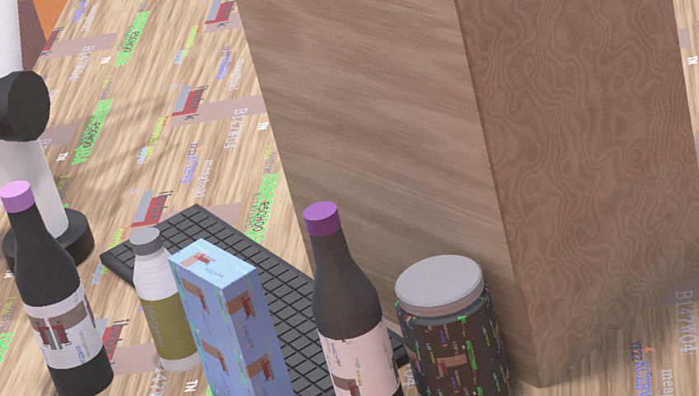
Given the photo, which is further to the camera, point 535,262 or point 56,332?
point 56,332

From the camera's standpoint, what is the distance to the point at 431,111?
1622mm

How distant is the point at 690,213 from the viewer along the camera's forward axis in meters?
1.789

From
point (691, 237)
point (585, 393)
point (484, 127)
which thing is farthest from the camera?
point (691, 237)

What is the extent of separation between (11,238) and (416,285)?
24.74 inches

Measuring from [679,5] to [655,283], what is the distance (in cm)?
62.5

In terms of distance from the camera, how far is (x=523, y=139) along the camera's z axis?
5.275ft

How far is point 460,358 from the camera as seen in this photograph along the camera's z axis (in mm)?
1655

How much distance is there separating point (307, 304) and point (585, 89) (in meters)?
0.405

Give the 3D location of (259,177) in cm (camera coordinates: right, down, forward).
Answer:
(-10.5, -2.3, 217.4)

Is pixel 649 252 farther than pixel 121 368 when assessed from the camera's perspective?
No

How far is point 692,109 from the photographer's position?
2.084 meters

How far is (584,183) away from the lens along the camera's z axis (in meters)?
1.676

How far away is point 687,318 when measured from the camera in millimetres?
1755

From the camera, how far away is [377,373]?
166.9 centimetres

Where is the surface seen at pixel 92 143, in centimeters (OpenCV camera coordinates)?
(-32.2, -6.9, 234.7)

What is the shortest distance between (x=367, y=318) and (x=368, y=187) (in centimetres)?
16.9
